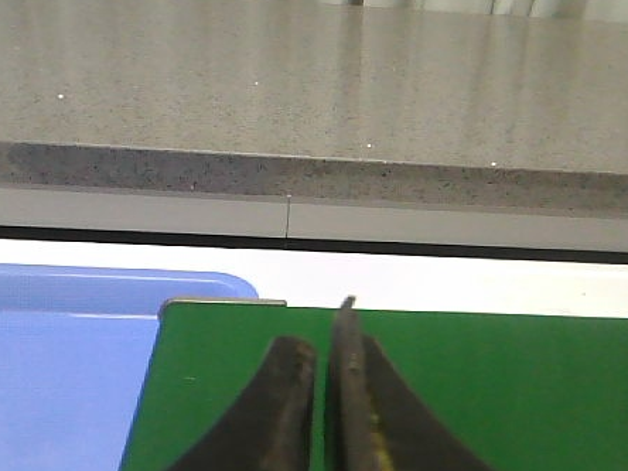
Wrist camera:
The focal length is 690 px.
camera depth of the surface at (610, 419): 0.375 m
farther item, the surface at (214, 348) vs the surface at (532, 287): the surface at (532, 287)
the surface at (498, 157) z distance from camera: 0.618 m
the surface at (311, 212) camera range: 0.627 m
